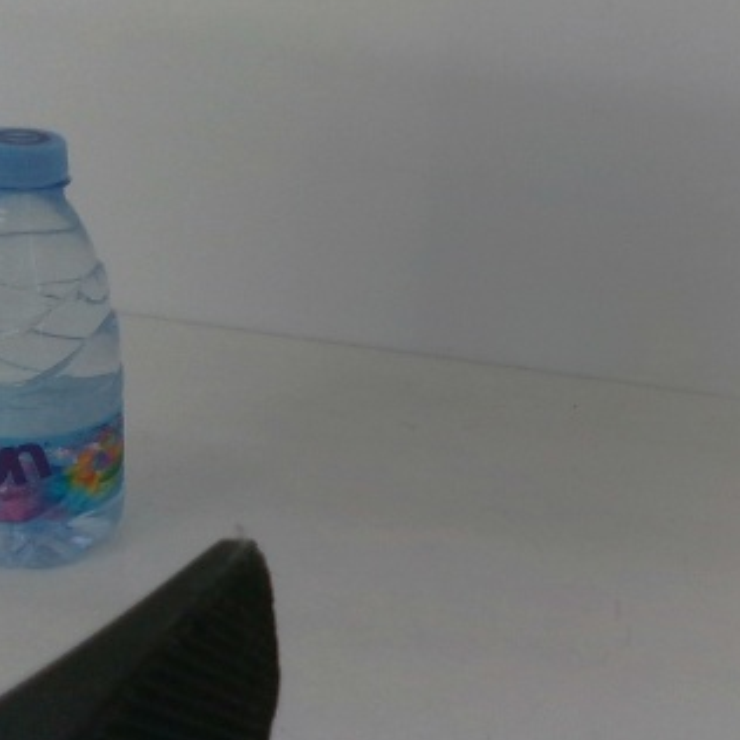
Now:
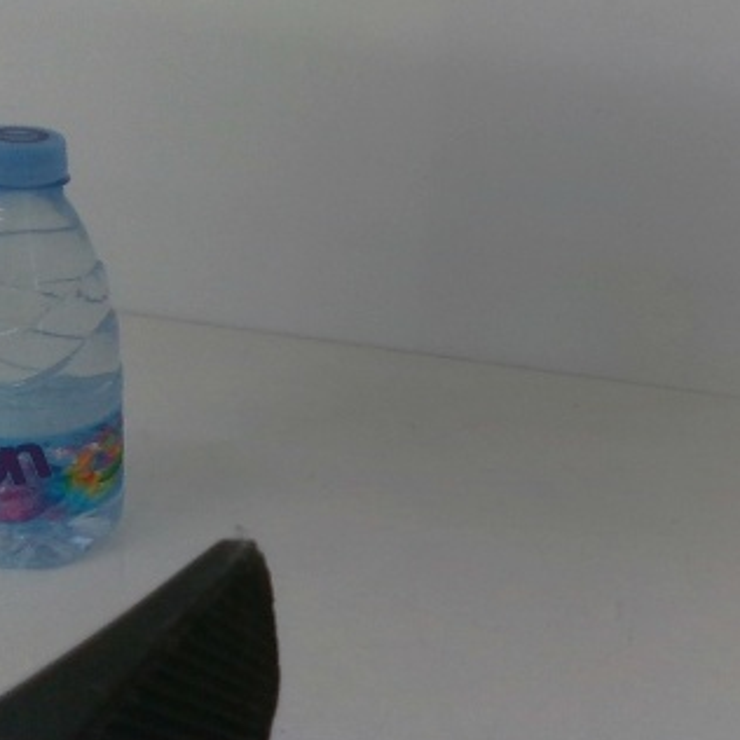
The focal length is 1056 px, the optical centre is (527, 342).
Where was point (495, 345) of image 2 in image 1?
[494, 346]
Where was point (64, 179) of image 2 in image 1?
[64, 180]
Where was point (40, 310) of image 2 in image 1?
[42, 311]
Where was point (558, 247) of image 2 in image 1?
[557, 248]
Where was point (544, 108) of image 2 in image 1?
[543, 110]
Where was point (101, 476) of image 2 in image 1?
[102, 476]
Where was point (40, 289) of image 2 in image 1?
[42, 290]
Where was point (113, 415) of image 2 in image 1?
[114, 416]
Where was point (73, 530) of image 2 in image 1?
[74, 530]
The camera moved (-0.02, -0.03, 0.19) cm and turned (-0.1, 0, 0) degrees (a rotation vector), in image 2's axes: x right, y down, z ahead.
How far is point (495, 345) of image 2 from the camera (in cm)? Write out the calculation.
Match in image 1: (494, 346)
Lens distortion: small
With the camera's turn undone = (494, 346) rotated by (0.1, 0, 0) degrees = (494, 344)
Shift in x = 494 − 495 = -1 px, too small to triangulate
Depth by eye ≈ 65.7 cm
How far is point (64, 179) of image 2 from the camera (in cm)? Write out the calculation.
Match in image 1: (64, 180)
Lens distortion: small
With the camera's turn undone = (64, 180) rotated by (0.1, 0, 0) degrees = (64, 178)
Shift in y = 178 − 179 = -1 px, too small to triangulate
Depth by eye ≈ 38.6 cm
